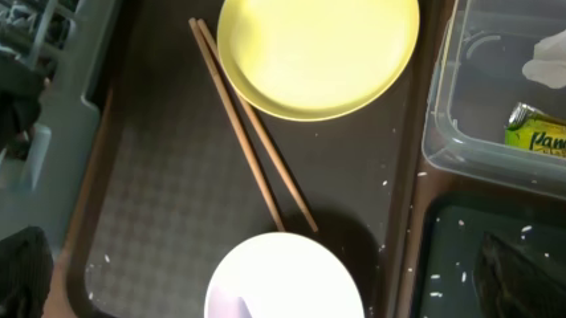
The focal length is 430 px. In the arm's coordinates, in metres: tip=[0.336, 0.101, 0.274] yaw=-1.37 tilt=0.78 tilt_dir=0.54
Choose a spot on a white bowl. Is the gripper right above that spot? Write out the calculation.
White bowl: pixel (283, 298)
Where the gripper would land: (364, 248)
Error right in the picture: about -0.066 m
Error up in the picture: about -0.040 m
Picture right, in the arm's axes = (cos(yaw), sin(yaw)) = (cos(-1.37), sin(-1.37)) = (0.199, -0.980)
Picture up, in the arm's axes = (-sin(yaw), cos(yaw)) = (0.980, 0.199)
Move = error right * picture right + error up * picture up = -0.066 * (0.199, -0.980) + (-0.040) * (0.980, 0.199) = (-0.052, 0.057) m
Goal = tip + move = (0.336, 0.101) + (-0.052, 0.057) = (0.284, 0.158) m
Length of the move = sqrt((-0.052)^2 + 0.057^2) = 0.077 m
Lined up (within 0.02 m)? 0.077 >= 0.02, so no
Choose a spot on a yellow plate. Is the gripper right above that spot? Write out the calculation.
Yellow plate: pixel (318, 25)
Where the gripper would land: (364, 248)
Error right in the picture: about -0.029 m
Error up in the picture: about 0.202 m
Picture right, in the arm's axes = (cos(yaw), sin(yaw)) = (cos(-1.37), sin(-1.37)) = (0.199, -0.980)
Picture up, in the arm's axes = (-sin(yaw), cos(yaw)) = (0.980, 0.199)
Move = error right * picture right + error up * picture up = -0.029 * (0.199, -0.980) + 0.202 * (0.980, 0.199) = (0.192, 0.069) m
Goal = tip + move = (0.336, 0.101) + (0.192, 0.069) = (0.528, 0.170) m
Length of the move = sqrt(0.192^2 + 0.069^2) = 0.204 m
Lined up (within 0.02 m)? 0.204 >= 0.02, so no
